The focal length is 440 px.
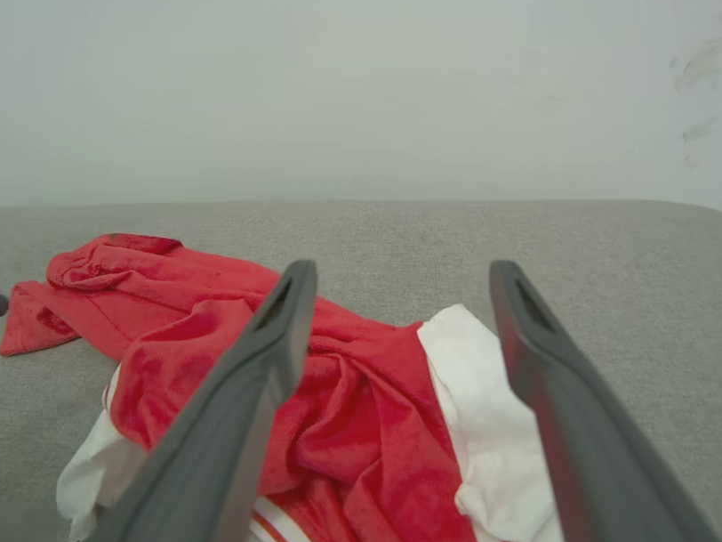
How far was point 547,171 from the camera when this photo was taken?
59.8 centimetres

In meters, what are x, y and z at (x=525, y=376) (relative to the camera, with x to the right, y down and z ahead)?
(0.032, 0.021, 0.083)

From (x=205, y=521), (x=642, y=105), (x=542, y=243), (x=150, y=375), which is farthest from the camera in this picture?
(x=642, y=105)

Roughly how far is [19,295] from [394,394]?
0.303 metres

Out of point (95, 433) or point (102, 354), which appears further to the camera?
point (102, 354)

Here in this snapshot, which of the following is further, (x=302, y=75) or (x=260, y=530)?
(x=302, y=75)

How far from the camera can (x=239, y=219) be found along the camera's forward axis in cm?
46.7

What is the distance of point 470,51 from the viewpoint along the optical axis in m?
0.525

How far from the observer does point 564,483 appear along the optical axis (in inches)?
2.63

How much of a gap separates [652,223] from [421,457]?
0.348 metres

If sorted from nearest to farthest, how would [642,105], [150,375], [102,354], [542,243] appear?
[150,375], [102,354], [542,243], [642,105]

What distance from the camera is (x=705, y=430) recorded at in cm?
22.9

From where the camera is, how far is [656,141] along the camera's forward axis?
21.57 inches

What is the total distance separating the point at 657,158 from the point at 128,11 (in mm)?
742

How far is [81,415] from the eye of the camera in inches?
10.96

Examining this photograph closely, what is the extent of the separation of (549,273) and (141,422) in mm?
296

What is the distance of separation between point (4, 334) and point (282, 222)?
237mm

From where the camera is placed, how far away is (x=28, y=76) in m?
0.639

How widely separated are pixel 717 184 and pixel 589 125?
0.705 feet

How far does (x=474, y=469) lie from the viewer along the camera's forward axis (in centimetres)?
20.6

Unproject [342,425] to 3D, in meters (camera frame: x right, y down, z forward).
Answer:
(-0.009, 0.079, 0.226)

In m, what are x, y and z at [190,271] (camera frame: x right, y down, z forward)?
(-0.126, -0.001, 0.331)

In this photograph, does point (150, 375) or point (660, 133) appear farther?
point (660, 133)
